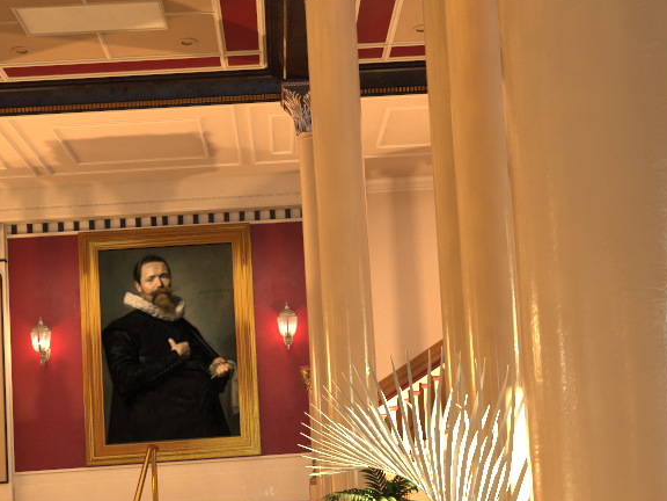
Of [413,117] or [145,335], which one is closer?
[413,117]

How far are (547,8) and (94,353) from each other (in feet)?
45.9

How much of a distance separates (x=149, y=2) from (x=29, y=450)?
7698 mm

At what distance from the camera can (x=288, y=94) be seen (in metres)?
10.4

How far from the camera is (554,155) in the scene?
1248 millimetres

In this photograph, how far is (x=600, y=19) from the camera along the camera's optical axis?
1.23 metres

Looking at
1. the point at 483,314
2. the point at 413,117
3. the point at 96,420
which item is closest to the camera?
the point at 483,314

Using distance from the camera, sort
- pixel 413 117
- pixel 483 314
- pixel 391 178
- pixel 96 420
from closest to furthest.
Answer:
pixel 483 314 < pixel 413 117 < pixel 96 420 < pixel 391 178

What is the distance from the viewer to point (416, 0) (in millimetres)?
9584

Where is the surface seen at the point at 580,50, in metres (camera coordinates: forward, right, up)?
(1.24, 0.29, 0.23)

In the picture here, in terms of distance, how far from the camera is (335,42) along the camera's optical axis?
7184 mm

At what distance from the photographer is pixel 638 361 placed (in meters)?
1.14

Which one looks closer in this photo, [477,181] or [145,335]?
[477,181]

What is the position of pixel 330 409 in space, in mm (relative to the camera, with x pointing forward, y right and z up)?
(6746, 2, -1079)

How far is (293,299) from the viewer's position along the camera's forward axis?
15010 millimetres

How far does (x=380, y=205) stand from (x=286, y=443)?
3.88 meters

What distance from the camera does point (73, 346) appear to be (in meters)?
14.7

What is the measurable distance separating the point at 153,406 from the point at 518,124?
45.1 feet

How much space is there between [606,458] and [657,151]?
354 mm

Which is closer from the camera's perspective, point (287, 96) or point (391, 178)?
point (287, 96)

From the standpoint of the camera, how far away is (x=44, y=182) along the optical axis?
14.6 metres

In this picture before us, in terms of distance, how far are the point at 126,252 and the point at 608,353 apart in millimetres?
14265

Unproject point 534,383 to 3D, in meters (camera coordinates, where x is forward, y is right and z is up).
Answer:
(1.26, 0.26, -0.17)
